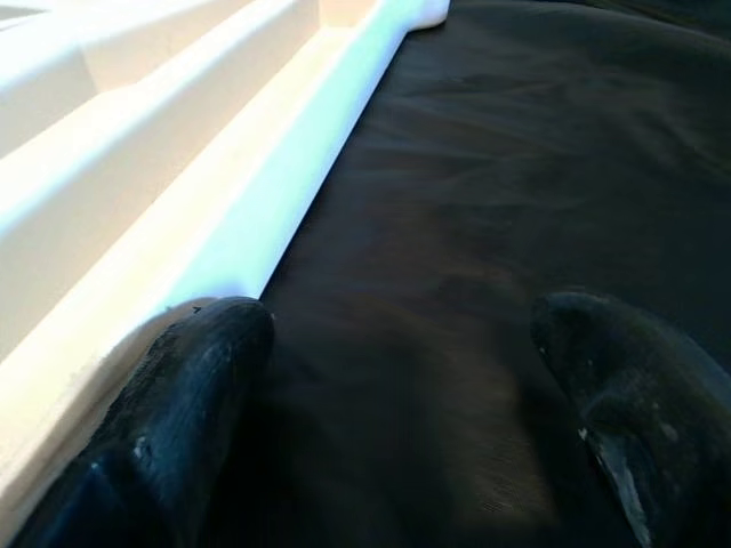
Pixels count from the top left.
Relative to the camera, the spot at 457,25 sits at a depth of 322mm.
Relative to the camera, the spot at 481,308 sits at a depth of 136mm.
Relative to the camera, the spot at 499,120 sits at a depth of 224mm.
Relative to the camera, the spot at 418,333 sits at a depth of 128mm.
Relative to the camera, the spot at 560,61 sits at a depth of 281mm.
